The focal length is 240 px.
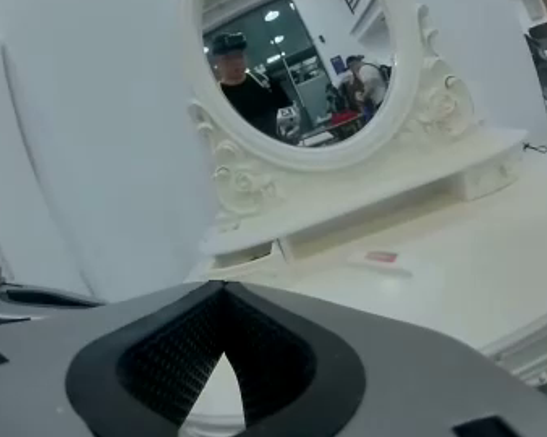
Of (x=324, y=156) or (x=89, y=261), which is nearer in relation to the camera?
(x=324, y=156)

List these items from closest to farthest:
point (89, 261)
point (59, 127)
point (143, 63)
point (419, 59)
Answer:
point (419, 59) → point (143, 63) → point (59, 127) → point (89, 261)

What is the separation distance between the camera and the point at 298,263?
0.539 metres

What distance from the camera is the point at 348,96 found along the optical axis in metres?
0.534

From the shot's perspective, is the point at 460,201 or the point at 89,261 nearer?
the point at 460,201

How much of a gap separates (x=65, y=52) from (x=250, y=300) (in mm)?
963

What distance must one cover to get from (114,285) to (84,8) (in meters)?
0.997

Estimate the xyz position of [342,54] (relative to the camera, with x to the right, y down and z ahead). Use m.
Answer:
(0.180, -0.383, 0.499)

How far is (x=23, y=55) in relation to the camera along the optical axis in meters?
0.496

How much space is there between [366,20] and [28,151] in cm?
122.0

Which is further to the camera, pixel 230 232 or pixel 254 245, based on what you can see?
pixel 230 232

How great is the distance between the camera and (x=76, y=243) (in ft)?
2.503

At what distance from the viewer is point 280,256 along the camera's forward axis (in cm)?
45.3

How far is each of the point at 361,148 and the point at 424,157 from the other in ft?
0.503

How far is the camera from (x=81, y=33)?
478 mm

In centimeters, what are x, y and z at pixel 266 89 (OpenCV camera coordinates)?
(-1.1, -31.0, 53.8)

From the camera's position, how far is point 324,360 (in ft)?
0.212

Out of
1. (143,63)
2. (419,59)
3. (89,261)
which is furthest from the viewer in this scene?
(89,261)

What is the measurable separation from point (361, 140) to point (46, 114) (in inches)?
40.22

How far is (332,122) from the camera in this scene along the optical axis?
1.830 ft

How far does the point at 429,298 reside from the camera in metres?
0.319

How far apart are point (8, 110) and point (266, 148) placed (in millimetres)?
1014

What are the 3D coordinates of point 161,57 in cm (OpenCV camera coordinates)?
(-29.7, -42.5, 51.1)
